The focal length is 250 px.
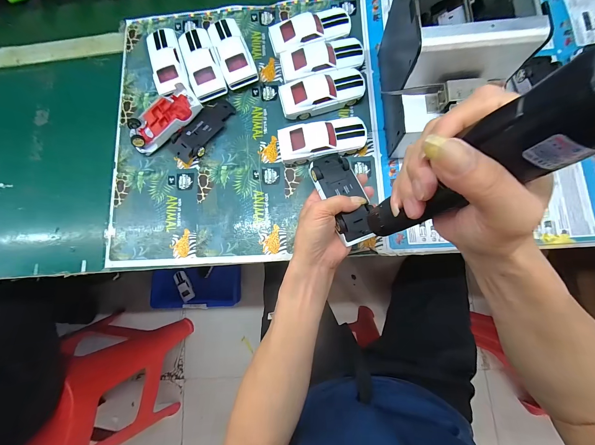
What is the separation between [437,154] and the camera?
0.392 ft

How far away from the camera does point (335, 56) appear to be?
1.278 feet

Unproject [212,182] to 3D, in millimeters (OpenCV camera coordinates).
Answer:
(-137, -65, 403)

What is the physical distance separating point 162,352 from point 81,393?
0.889 feet

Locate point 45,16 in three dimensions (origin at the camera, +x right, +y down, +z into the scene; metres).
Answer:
(-0.515, -0.421, 0.511)

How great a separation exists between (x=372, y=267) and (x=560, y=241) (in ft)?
2.385

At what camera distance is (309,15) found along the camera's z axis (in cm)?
39.5

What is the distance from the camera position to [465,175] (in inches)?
4.81

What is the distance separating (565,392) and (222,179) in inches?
18.41

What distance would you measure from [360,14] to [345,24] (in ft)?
0.163

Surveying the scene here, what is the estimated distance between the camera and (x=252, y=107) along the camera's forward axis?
0.415 metres

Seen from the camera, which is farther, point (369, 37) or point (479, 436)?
point (479, 436)

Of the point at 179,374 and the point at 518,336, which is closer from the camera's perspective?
the point at 518,336

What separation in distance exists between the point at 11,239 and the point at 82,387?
0.463 m

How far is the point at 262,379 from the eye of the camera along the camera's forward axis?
309mm

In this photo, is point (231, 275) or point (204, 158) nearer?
point (204, 158)

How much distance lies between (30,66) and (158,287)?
0.813m

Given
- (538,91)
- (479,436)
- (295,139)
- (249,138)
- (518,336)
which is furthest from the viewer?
(479,436)

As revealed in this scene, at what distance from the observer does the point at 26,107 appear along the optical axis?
45.0 centimetres

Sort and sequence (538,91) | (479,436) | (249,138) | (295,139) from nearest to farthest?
(538,91) → (295,139) → (249,138) → (479,436)

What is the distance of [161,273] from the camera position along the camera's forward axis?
1046 mm

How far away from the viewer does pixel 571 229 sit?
345 mm

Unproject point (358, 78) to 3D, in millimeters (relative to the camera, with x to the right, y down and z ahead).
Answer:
(95, -224, 388)
